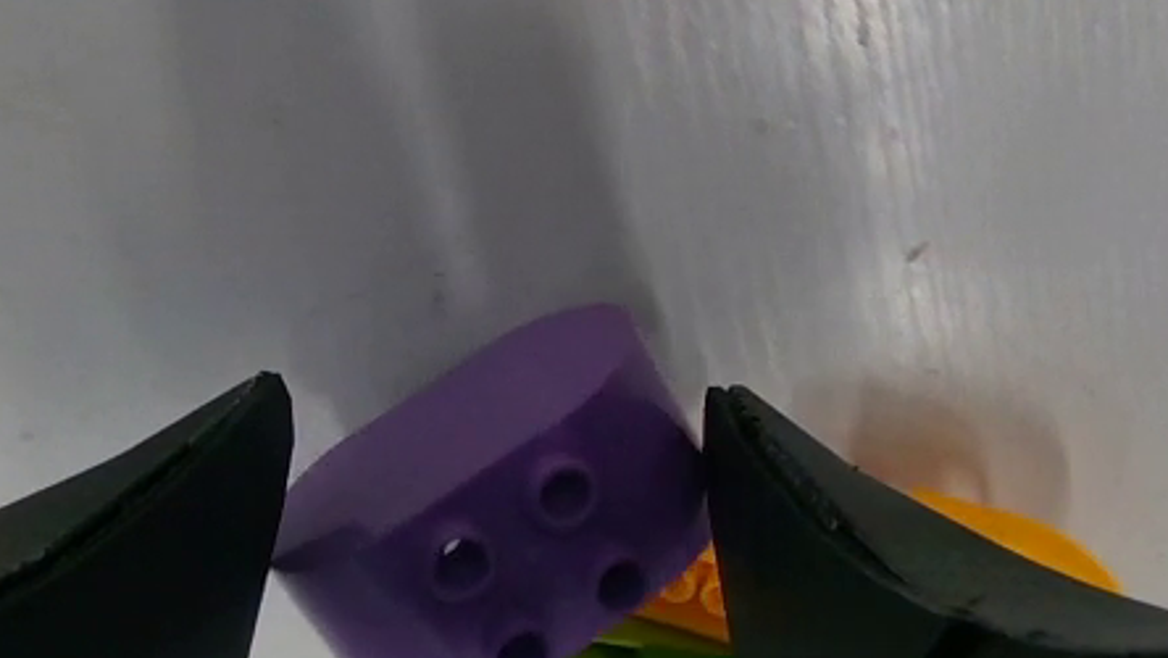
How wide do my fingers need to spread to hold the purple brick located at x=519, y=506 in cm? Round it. Somewhere near 6 cm.
